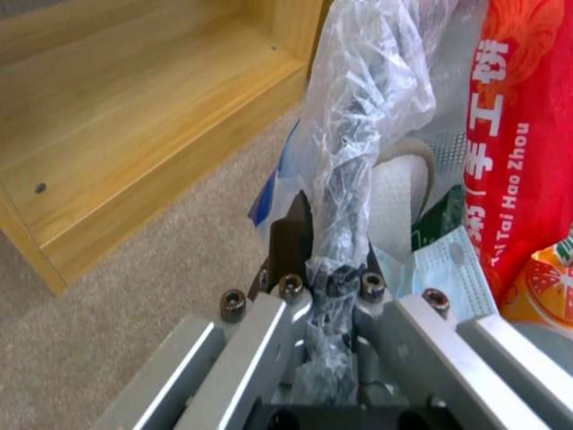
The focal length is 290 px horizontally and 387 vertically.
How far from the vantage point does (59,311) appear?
42.7 centimetres

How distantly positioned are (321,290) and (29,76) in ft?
1.85

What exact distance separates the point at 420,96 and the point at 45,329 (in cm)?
52.0

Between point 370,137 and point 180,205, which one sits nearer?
point 370,137

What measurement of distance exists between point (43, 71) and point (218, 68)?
30.9cm

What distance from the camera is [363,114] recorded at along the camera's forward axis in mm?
115

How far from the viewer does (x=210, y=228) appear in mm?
549

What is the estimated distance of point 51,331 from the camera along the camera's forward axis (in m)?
0.41

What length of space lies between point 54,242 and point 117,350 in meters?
0.14

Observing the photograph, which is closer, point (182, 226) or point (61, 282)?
point (61, 282)

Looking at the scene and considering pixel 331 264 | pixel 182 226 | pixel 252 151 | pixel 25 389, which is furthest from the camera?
pixel 252 151

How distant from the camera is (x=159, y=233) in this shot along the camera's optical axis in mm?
522

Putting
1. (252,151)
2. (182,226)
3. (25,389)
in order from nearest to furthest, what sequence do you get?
(25,389)
(182,226)
(252,151)

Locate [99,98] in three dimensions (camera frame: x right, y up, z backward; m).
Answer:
(-0.336, 0.162, -0.520)

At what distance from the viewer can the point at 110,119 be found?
504 mm

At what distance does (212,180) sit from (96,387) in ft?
1.09

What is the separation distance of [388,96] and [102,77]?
59.0 centimetres

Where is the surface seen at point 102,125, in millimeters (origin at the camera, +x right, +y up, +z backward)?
(-313, 118, -494)

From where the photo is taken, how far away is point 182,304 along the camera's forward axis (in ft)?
1.55

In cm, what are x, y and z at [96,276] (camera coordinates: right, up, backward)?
(-30.3, -7.0, -46.2)

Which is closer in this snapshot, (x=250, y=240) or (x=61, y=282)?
(x=61, y=282)

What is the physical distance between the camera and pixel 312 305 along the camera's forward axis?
0.11 metres

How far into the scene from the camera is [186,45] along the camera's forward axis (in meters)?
0.66
